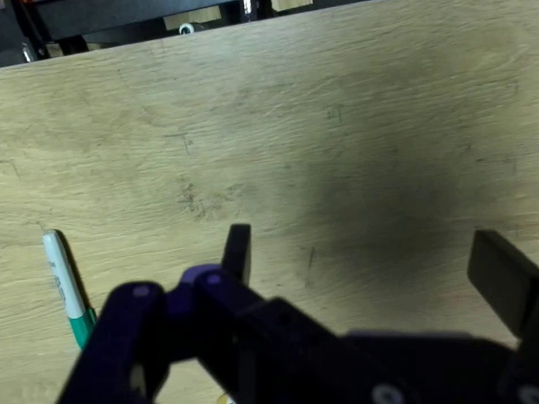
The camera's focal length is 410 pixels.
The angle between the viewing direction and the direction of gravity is 23 degrees.
